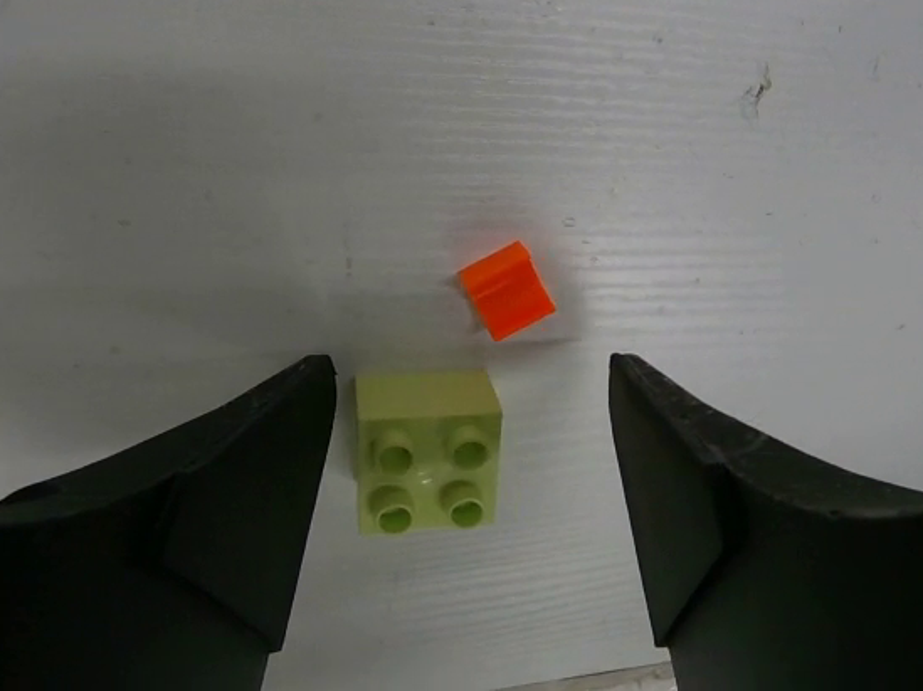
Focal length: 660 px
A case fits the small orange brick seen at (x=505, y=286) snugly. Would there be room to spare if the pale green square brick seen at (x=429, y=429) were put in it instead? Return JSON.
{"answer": "no"}

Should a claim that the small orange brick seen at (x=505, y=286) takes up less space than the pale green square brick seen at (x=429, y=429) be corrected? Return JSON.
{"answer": "no"}

